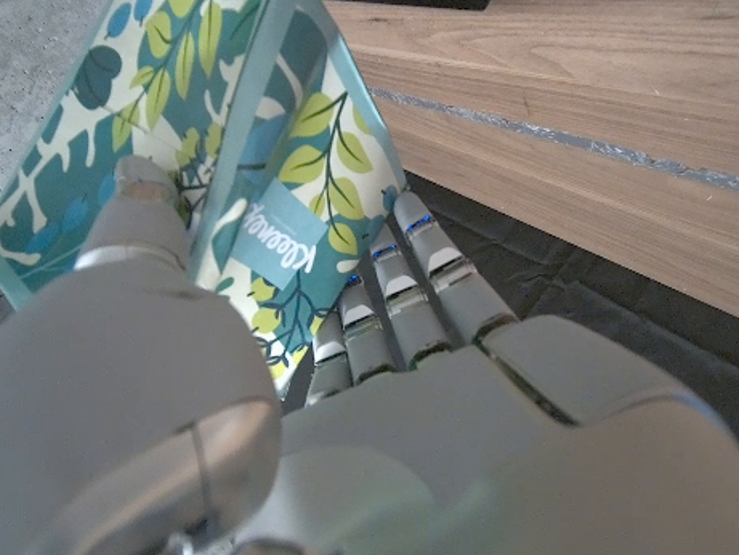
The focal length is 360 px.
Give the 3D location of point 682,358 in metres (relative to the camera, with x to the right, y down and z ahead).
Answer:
(0.414, 0.099, 0.473)

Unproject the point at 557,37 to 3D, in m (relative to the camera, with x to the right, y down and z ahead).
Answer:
(0.138, -0.161, 0.268)

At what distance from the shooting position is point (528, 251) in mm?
618

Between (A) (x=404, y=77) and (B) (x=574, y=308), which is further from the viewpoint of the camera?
(B) (x=574, y=308)

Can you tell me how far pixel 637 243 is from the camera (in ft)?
1.483

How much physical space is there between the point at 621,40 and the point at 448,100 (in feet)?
0.735

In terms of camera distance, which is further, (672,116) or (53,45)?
(53,45)

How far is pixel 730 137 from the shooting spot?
0.249m

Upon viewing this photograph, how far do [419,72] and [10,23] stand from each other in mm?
742

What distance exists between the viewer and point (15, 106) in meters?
0.679

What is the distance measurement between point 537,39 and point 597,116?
0.269 ft

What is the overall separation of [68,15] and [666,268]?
3.506 ft

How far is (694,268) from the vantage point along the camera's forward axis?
0.418m

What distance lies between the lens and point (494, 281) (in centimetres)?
63.4

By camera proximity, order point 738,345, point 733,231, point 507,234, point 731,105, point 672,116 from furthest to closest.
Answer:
point 507,234 > point 738,345 > point 733,231 > point 672,116 > point 731,105

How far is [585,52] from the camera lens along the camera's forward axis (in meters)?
0.263

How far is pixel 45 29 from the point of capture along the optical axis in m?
0.673
